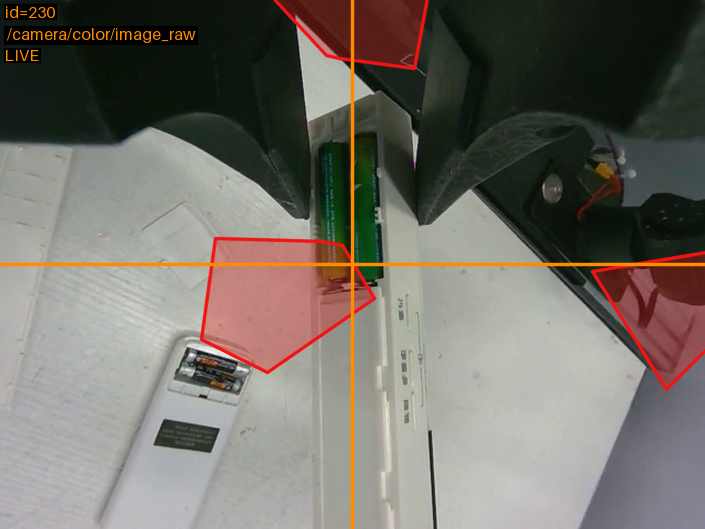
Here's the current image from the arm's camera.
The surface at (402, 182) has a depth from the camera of 0.128 meters.
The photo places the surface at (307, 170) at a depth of 0.128 meters.
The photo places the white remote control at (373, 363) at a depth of 0.113 meters.
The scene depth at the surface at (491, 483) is 0.448 meters.
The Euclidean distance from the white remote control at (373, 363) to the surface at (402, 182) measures 0.053 meters.
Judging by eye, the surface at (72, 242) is 0.246 meters from the camera.
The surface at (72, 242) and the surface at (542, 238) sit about 0.405 meters from each other.
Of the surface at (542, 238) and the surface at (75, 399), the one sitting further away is the surface at (542, 238).
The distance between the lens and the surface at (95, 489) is 0.265 meters.
